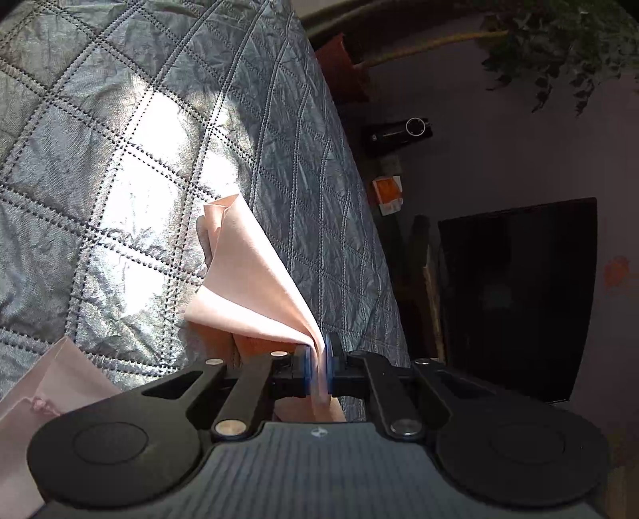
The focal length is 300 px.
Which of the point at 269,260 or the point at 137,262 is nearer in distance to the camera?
the point at 137,262

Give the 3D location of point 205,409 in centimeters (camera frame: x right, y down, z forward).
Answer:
(-3.0, 3.7, 7.0)

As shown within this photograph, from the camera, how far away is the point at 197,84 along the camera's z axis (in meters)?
0.158

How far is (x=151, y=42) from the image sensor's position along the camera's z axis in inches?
4.78

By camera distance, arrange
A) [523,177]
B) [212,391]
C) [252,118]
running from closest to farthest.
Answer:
[212,391]
[252,118]
[523,177]

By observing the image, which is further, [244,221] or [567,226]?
[567,226]

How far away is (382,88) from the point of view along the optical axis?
3.420ft

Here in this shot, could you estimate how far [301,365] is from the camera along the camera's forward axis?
0.336ft

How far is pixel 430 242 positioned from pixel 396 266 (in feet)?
0.589

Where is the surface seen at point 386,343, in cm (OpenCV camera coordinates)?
(10.3, 10.7, 42.7)

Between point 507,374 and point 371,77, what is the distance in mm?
1452

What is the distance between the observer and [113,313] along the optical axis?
10.4 cm

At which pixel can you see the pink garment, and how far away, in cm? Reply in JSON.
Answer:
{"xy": [256, 288], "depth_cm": 15.1}

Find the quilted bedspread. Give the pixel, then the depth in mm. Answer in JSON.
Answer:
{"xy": [120, 168], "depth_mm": 113}

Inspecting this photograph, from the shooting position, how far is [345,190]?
13.71 inches

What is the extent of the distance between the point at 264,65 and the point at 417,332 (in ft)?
3.237

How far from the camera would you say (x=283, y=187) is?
0.241 m

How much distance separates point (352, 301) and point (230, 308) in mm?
202

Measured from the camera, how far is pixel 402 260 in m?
1.112
